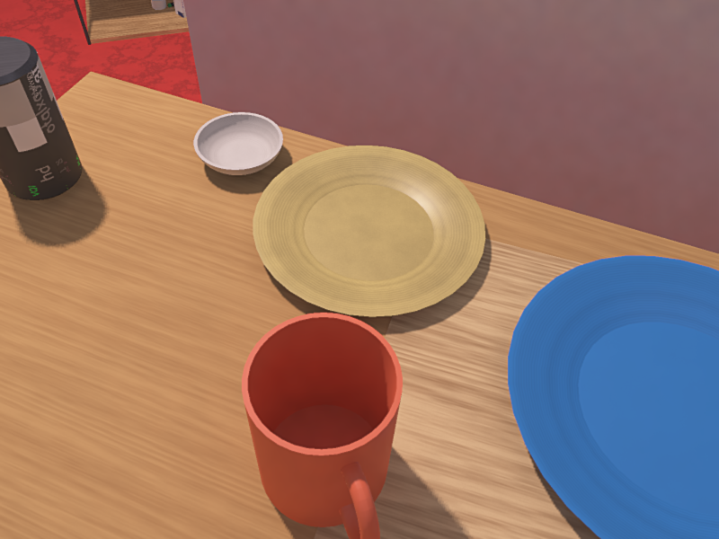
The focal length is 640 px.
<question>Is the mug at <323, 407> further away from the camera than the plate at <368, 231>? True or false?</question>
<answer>False.</answer>
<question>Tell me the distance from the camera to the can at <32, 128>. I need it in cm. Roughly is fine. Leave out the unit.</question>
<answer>50</answer>
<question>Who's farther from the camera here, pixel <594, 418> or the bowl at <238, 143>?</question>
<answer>bowl at <238, 143></answer>
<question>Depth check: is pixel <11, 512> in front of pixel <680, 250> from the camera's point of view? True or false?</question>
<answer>True.</answer>
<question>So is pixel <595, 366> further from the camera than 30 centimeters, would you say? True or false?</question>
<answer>True.</answer>
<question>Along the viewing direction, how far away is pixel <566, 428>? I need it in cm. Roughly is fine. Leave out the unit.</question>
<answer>43</answer>
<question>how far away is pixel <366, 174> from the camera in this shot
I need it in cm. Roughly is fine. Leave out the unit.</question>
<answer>58</answer>
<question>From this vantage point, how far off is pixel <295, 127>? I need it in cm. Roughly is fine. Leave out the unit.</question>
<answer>90</answer>
